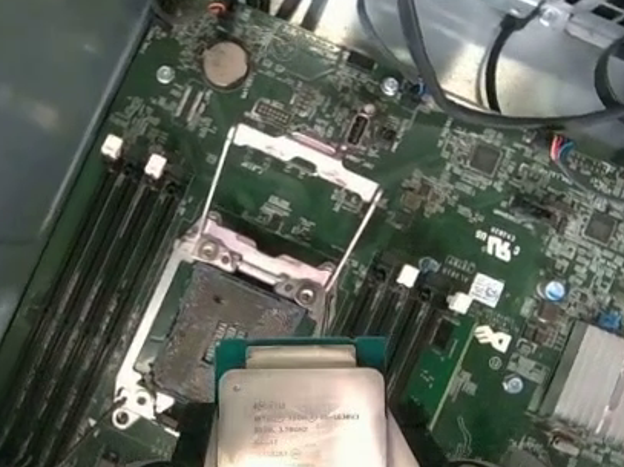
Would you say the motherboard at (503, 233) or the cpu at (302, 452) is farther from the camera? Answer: The motherboard is deeper.
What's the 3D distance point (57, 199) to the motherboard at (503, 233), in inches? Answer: Around 7.7 inches.
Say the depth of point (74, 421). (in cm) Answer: 26.2 centimetres.
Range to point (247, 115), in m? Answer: The depth is 0.269 metres.
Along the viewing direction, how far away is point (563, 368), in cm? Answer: It's about 26.8 centimetres away.
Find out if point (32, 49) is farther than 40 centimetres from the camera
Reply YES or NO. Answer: NO.
